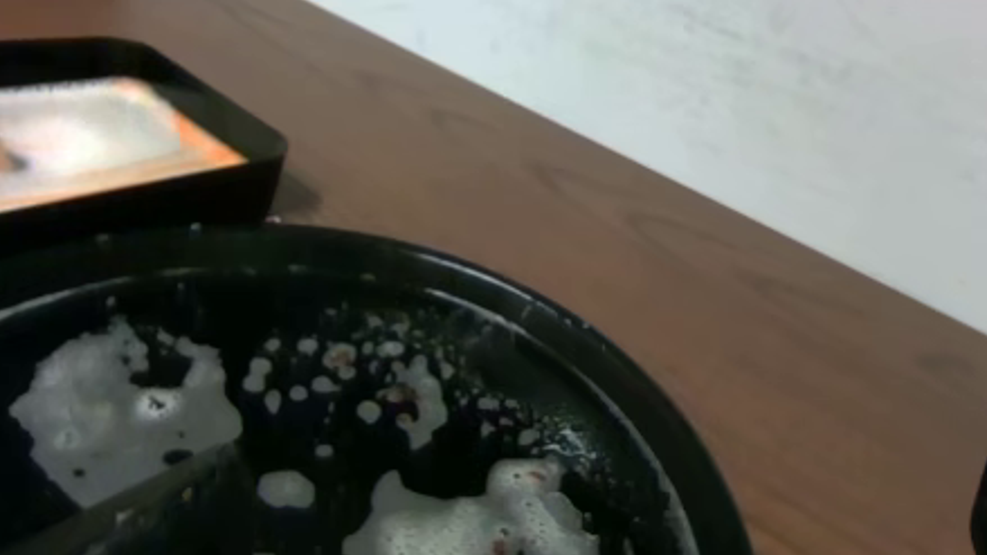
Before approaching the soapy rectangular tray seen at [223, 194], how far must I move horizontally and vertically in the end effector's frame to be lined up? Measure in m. left by 0.206, down by 0.065
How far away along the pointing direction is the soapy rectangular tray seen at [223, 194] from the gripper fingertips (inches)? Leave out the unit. 11.5
